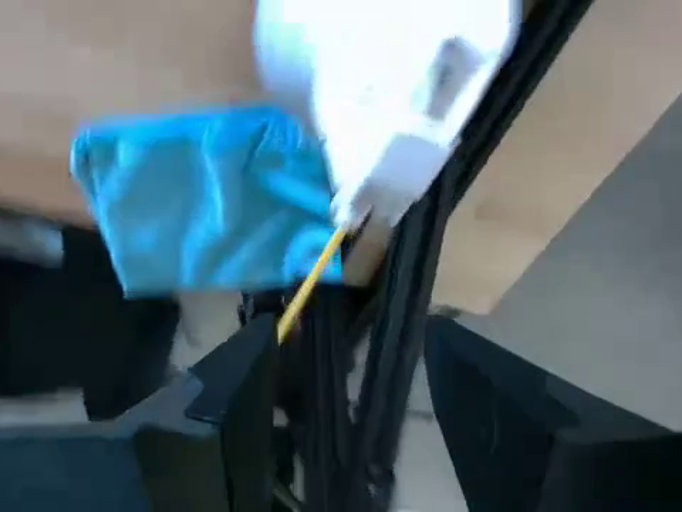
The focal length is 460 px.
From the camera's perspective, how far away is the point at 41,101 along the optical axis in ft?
0.945

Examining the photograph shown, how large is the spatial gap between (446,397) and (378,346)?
155 millimetres

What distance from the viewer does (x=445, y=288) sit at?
40.3 centimetres

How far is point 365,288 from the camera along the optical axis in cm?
37.9

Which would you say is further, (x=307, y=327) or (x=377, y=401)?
(x=307, y=327)

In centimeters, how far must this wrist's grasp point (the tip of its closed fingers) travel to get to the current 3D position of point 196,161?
23.3

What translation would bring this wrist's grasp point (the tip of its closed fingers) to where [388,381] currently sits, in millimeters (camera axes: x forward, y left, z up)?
(134, -20, -47)

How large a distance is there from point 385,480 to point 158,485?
22.7 cm

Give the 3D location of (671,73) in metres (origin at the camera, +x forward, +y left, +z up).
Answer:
(0.282, -0.197, 0.109)

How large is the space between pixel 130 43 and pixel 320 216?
158 millimetres

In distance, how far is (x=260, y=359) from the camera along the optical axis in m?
0.082

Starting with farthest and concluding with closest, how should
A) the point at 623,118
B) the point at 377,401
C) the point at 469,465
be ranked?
the point at 623,118
the point at 377,401
the point at 469,465

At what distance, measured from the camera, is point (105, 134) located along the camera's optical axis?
0.293 meters

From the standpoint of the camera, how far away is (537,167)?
12.82 inches

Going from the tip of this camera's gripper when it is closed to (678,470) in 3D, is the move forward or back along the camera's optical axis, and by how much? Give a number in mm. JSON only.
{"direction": "back", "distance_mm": 68}

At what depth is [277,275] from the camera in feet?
1.188

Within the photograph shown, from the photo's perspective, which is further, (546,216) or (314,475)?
(546,216)

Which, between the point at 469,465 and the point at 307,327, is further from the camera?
the point at 307,327

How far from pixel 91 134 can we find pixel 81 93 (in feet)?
0.085

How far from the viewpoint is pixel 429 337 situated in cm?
10.2

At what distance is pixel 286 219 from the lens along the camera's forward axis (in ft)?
1.061

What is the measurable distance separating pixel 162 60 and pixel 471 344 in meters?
0.266

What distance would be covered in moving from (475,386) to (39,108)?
13.00 inches

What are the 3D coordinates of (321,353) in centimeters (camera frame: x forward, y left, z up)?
(34.0, 1.5, -7.2)

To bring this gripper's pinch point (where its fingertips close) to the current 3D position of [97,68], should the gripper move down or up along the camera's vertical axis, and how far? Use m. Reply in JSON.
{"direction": "up", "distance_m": 0.135}

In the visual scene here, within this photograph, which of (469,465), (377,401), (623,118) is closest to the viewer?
(469,465)

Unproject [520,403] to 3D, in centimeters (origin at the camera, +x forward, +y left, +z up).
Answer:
(6.6, -2.6, -2.1)
